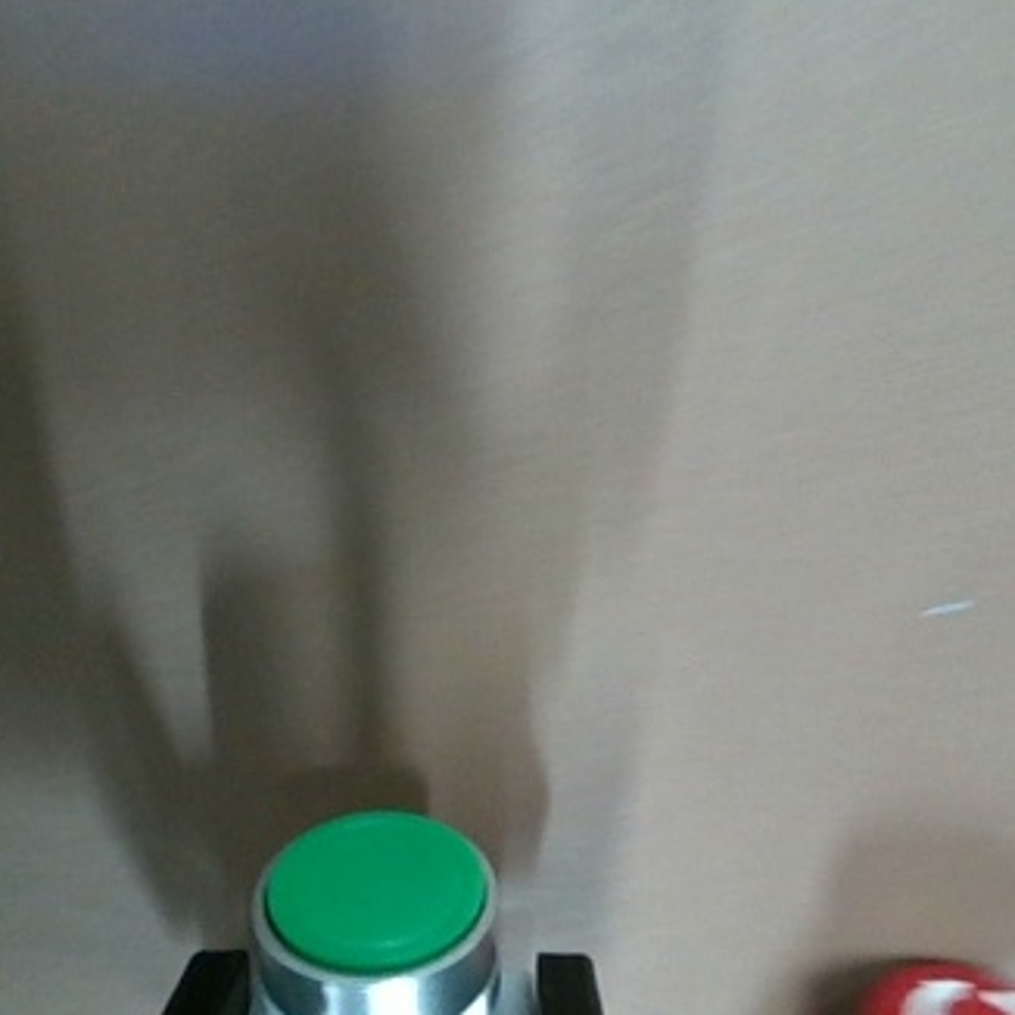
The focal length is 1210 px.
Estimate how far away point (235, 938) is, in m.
0.16
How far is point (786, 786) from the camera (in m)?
0.16
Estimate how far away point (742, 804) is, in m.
0.16
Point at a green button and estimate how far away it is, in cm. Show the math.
Location: (375, 895)
Edges: (266, 893), (487, 893)
Size in the image = 487 - 266 = 221 px
Actual size ≈ 2.4 cm
Distance from the camera = focal length * actual size / size in the image = 1210 * 2.4 / 221 = 13.1 cm
